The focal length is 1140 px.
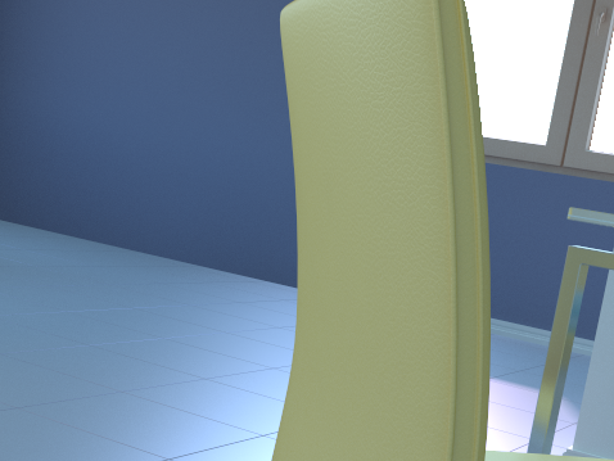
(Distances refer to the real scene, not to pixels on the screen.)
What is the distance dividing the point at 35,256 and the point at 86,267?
0.27 meters

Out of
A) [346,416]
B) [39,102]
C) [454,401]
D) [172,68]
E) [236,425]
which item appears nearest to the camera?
[454,401]

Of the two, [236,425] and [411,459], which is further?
[236,425]

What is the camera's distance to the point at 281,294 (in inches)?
198

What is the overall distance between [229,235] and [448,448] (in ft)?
16.5

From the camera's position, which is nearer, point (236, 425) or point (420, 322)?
point (420, 322)

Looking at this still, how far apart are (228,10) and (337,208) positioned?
5.04 m

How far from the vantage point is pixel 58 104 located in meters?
6.11

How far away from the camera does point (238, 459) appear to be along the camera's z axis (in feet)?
7.23

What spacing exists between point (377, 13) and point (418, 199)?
0.10 m

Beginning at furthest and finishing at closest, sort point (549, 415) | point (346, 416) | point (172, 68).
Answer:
point (172, 68) > point (549, 415) > point (346, 416)

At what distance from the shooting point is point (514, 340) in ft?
15.7

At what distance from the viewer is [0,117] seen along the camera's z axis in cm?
630

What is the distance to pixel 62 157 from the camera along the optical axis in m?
6.09

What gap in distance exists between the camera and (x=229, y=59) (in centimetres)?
560

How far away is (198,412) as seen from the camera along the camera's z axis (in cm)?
253

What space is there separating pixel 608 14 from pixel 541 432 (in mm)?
3946

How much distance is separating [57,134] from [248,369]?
330cm

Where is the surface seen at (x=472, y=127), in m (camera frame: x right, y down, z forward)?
(0.08, -0.05, 0.56)

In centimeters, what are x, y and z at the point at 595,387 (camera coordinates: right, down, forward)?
(63, 35, 252)

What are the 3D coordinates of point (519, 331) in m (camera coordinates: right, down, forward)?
(0.90, 0.43, 4.86)

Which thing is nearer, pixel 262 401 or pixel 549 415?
pixel 549 415

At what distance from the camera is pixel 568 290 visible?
112cm
